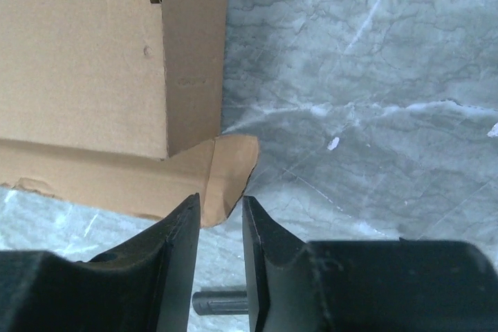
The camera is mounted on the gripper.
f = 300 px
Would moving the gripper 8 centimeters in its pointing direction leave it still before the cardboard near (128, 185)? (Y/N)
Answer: N.
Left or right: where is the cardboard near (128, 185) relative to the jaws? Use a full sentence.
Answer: To bring the tool in line with the cardboard near (128, 185), nudge it left.
